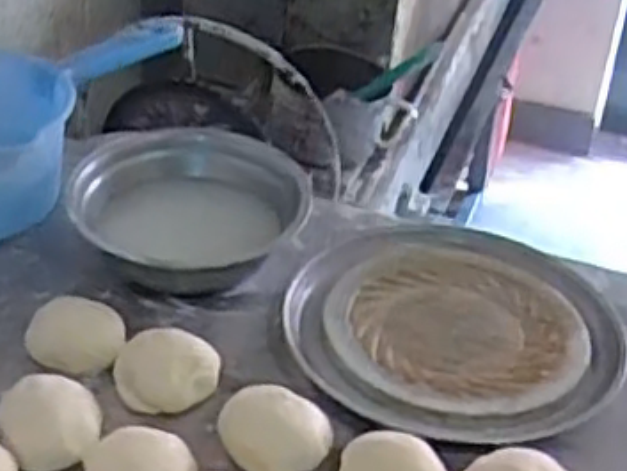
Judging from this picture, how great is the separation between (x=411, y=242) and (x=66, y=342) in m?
0.31

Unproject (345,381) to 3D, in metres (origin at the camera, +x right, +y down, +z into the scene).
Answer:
(0.021, 0.100, 0.747)

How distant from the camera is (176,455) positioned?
26.06 inches

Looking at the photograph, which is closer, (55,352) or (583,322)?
(55,352)

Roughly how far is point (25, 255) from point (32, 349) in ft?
0.42

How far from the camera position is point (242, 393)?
726 mm

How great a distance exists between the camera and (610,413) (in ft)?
2.54

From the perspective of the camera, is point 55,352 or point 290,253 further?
point 290,253

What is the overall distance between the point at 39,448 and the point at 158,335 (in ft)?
0.41

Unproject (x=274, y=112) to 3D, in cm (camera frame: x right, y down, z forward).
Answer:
(-4.5, -14.1, 122.3)

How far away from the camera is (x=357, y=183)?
1.30 metres

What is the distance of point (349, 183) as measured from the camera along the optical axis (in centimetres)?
129.4

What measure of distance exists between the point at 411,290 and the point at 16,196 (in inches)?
12.65

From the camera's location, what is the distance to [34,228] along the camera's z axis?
0.86 m

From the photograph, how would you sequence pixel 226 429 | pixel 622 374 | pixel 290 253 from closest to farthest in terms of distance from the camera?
1. pixel 226 429
2. pixel 622 374
3. pixel 290 253

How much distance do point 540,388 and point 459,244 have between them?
0.535ft

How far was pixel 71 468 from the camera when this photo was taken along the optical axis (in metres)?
0.68

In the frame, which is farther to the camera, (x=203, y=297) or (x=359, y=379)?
(x=203, y=297)

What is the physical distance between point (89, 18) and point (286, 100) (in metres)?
0.25

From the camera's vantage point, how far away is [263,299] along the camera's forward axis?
2.831 ft

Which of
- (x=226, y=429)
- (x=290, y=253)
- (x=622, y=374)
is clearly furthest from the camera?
(x=290, y=253)

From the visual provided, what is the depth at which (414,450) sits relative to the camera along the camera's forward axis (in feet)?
2.29

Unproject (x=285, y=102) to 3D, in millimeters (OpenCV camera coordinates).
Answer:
(-32, -150, 1201)
